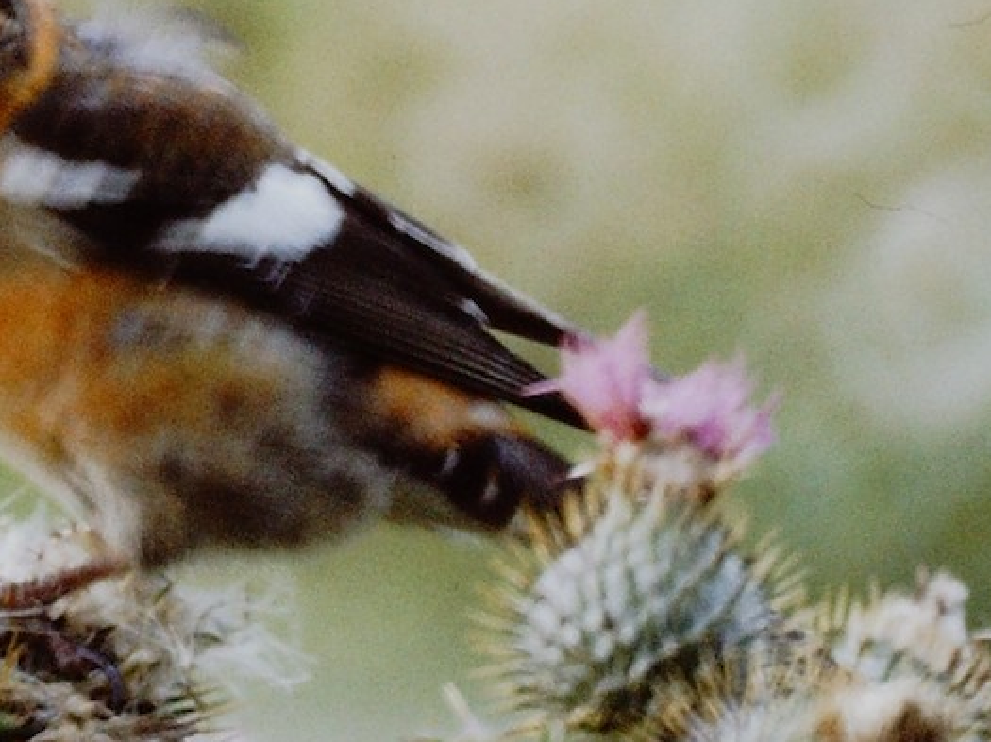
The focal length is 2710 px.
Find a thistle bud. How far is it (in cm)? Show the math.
Location: (635, 603)
Edges: (503, 661), (763, 548)
Apparent size = √((763 - 503)² + (661 - 548)²) = 283 px
Actual size ≈ 3.5 cm
Distance from the camera = focal length · actual size / apparent size = 2710 · 3.5 / 283 = 33.5 cm
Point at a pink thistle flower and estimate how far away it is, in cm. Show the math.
Location: (663, 399)
Edges: (559, 363), (774, 437)
Apparent size = √((774 - 559)² + (437 - 363)²) = 227 px
Actual size ≈ 2.9 cm
Distance from the camera = focal length · actual size / apparent size = 2710 · 2.9 / 227 = 34.6 cm
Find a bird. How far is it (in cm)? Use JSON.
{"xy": [116, 248], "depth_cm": 36.7}
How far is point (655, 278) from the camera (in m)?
0.50
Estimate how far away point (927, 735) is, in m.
0.29
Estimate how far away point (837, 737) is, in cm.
29.8
